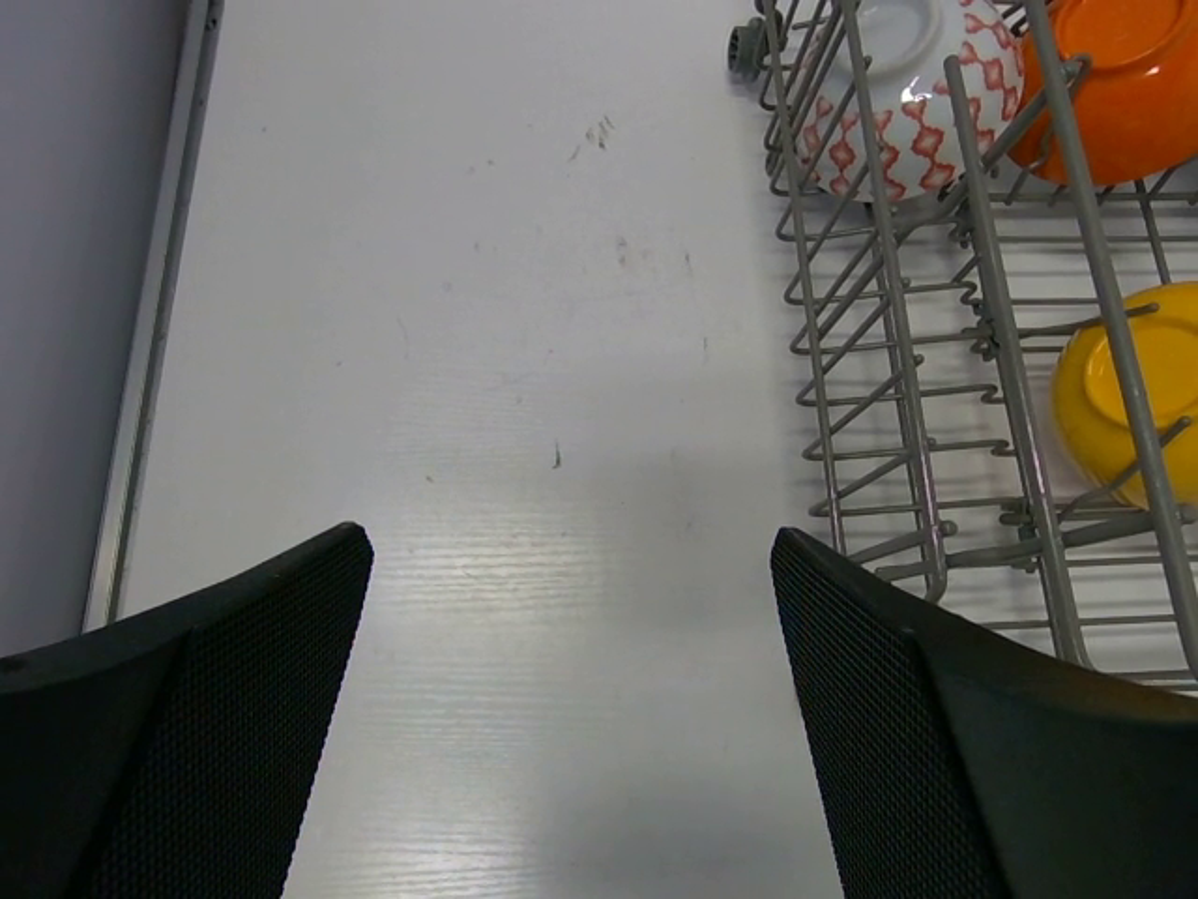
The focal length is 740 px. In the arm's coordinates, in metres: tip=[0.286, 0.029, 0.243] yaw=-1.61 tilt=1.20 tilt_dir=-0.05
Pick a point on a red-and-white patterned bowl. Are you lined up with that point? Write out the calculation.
Red-and-white patterned bowl: at (908, 36)
Spot straight below the gripper: (562, 635)
Offset right in the picture: about 0.155 m
Offset up in the picture: about 0.267 m
Picture right, in the arm's axes = (cos(yaw), sin(yaw)) = (cos(-1.61), sin(-1.61)) = (-0.039, -0.999)
Picture up, in the arm's axes = (-sin(yaw), cos(yaw)) = (0.999, -0.039)
Move = offset right * picture right + offset up * picture up = 0.155 * (-0.039, -0.999) + 0.267 * (0.999, -0.039) = (0.261, -0.165) m
Goal = tip + move = (0.286, 0.029) + (0.261, -0.165) = (0.547, -0.136) m
Distance to move = sqrt(0.261^2 + (-0.165)^2) = 0.309 m
Lined up (within 0.02 m)? 0.309 >= 0.02, so no
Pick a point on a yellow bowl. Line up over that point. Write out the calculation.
Yellow bowl: at (1088, 397)
Spot straight below the gripper: (562, 635)
Offset right in the picture: about 0.238 m
Offset up in the picture: about 0.102 m
Picture right, in the arm's axes = (cos(yaw), sin(yaw)) = (cos(-1.61), sin(-1.61)) = (-0.039, -0.999)
Picture up, in the arm's axes = (-sin(yaw), cos(yaw)) = (0.999, -0.039)
Move = offset right * picture right + offset up * picture up = 0.238 * (-0.039, -0.999) + 0.102 * (0.999, -0.039) = (0.093, -0.242) m
Goal = tip + move = (0.286, 0.029) + (0.093, -0.242) = (0.379, -0.213) m
Distance to move = sqrt(0.093^2 + (-0.242)^2) = 0.259 m
Lined up before moving (within 0.02 m)? 0.259 >= 0.02, so no
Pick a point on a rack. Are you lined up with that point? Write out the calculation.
Rack: at (942, 304)
Spot straight below the gripper: (562, 635)
Offset right in the picture: about 0.220 m
Offset up in the picture: about 0.194 m
Picture right, in the arm's axes = (cos(yaw), sin(yaw)) = (cos(-1.61), sin(-1.61)) = (-0.039, -0.999)
Picture up, in the arm's axes = (-sin(yaw), cos(yaw)) = (0.999, -0.039)
Move = offset right * picture right + offset up * picture up = 0.220 * (-0.039, -0.999) + 0.194 * (0.999, -0.039) = (0.185, -0.227) m
Goal = tip + move = (0.286, 0.029) + (0.185, -0.227) = (0.471, -0.198) m
Distance to move = sqrt(0.185^2 + (-0.227)^2) = 0.293 m
Lined up (within 0.02 m)? 0.293 >= 0.02, so no
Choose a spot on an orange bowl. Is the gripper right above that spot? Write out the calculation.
Orange bowl: at (1137, 98)
Spot straight below the gripper: (562, 635)
Offset right in the picture: about 0.269 m
Offset up in the picture: about 0.248 m
Picture right, in the arm's axes = (cos(yaw), sin(yaw)) = (cos(-1.61), sin(-1.61)) = (-0.039, -0.999)
Picture up, in the arm's axes = (-sin(yaw), cos(yaw)) = (0.999, -0.039)
Move = offset right * picture right + offset up * picture up = 0.269 * (-0.039, -0.999) + 0.248 * (0.999, -0.039) = (0.237, -0.278) m
Goal = tip + move = (0.286, 0.029) + (0.237, -0.278) = (0.523, -0.249) m
Distance to move = sqrt(0.237^2 + (-0.278)^2) = 0.365 m
Lined up (within 0.02 m)? 0.365 >= 0.02, so no
